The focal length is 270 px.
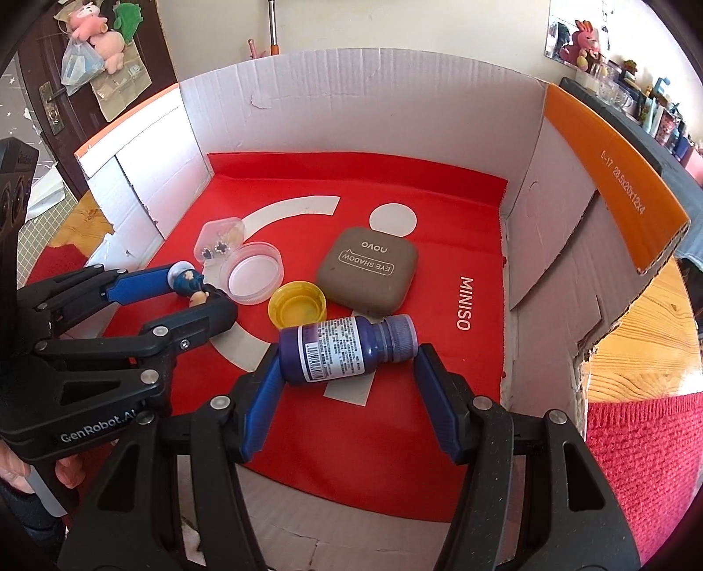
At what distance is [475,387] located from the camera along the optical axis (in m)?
0.114

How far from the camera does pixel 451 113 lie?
0.139 metres

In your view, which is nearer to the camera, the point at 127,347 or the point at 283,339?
the point at 127,347

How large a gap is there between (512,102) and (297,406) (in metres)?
0.204

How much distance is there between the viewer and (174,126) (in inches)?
6.59

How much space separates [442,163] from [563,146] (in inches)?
3.58

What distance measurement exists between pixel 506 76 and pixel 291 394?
20.8cm

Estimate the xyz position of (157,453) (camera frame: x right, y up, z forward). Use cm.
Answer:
(-5.2, -4.7, 4.9)

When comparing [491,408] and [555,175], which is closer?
[491,408]

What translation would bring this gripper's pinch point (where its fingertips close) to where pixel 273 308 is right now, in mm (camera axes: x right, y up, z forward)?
(-40, 22, 6)

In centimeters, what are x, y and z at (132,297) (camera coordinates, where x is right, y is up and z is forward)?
(-12.8, -1.0, 12.3)

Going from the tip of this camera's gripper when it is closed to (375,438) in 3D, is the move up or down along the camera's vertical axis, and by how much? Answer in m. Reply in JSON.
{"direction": "down", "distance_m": 0.033}

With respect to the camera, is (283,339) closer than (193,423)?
No

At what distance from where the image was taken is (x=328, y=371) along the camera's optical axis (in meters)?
0.107

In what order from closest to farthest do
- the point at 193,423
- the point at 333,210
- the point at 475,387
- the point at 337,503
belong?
1. the point at 193,423
2. the point at 337,503
3. the point at 475,387
4. the point at 333,210

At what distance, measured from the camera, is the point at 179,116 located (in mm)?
169

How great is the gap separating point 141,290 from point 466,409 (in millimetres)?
173

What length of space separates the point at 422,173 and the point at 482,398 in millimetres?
156

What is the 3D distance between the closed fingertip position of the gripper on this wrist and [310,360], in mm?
28

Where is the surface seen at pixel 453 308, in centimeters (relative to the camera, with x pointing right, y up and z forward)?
(5.7, -1.5, 14.0)

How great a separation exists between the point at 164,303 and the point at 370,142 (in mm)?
182

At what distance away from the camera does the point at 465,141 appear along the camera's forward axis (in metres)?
0.151

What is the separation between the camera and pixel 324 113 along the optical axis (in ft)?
0.541

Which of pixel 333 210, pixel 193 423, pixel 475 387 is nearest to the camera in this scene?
pixel 193 423

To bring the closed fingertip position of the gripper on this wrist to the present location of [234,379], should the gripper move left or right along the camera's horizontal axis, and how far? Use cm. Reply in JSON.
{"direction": "left", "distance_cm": 6.1}

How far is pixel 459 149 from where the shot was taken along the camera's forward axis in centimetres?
15.6

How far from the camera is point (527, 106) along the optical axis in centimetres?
11.0
